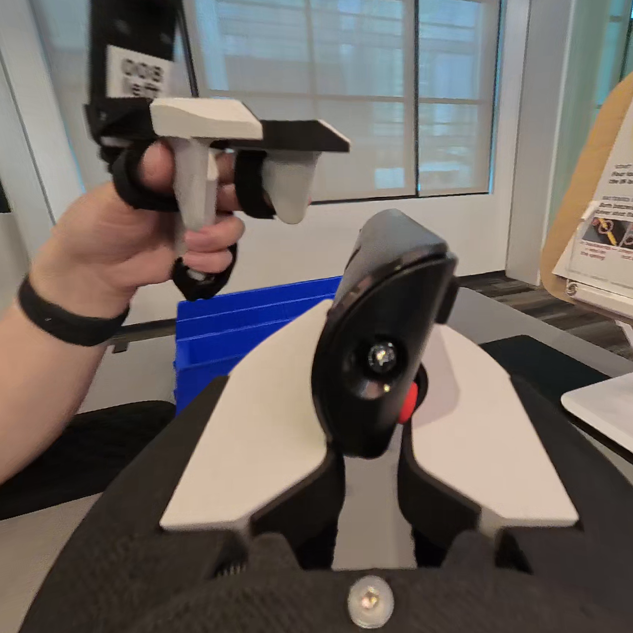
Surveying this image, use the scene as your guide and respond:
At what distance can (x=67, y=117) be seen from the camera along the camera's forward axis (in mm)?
2546

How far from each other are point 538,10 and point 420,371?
385.9cm

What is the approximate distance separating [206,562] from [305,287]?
0.550 meters

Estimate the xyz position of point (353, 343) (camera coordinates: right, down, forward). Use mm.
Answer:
(7, 5, 65)

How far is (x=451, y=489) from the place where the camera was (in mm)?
64

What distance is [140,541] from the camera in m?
0.065

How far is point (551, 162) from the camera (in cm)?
281.6

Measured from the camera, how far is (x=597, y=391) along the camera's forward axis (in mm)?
411

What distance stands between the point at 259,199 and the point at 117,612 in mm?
240

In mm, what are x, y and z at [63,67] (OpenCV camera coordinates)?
(-1344, -1358, 2479)

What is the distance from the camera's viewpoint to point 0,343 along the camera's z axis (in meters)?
0.309

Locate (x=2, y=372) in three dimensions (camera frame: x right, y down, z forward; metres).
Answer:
(-0.209, 0.041, 0.309)

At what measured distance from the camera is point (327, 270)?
3.071 meters

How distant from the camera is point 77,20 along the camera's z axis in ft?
7.966

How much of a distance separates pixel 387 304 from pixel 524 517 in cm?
4.1

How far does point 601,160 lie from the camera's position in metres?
0.362

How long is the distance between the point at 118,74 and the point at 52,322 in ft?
0.539
